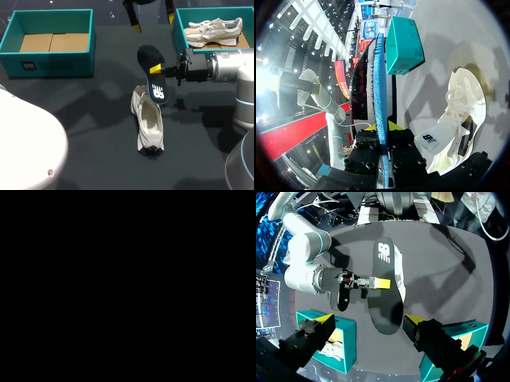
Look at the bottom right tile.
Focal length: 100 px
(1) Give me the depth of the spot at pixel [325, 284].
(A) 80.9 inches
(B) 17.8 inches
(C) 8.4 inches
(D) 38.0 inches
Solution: (C) 8.4 inches
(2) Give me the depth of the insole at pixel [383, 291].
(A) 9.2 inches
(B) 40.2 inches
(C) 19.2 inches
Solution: (A) 9.2 inches
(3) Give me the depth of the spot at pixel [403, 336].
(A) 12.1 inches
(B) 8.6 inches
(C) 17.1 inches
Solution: (C) 17.1 inches
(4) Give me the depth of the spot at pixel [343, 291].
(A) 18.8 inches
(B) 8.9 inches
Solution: (B) 8.9 inches
